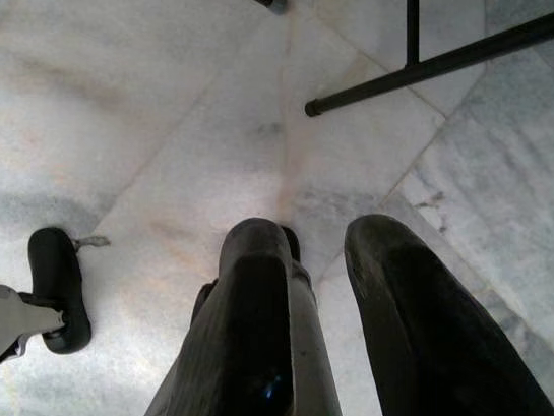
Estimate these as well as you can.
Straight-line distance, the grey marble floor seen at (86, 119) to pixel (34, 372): 0.41 m.
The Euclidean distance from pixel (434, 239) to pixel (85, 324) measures 0.56 m.
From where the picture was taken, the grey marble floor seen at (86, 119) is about 0.62 m away.
